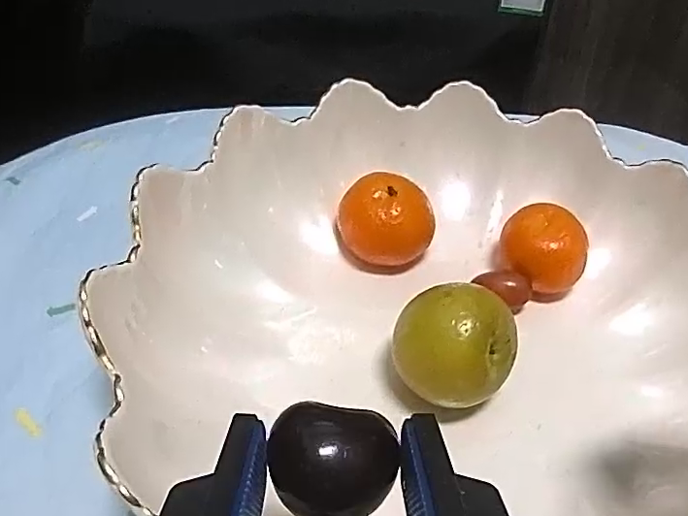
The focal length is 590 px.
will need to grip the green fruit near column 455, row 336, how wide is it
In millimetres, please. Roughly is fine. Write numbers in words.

forty-eight millimetres

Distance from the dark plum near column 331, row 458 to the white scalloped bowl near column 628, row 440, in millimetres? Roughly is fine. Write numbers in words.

one hundred sixty-eight millimetres

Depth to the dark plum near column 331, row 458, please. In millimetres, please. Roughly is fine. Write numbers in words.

one hundred fifteen millimetres

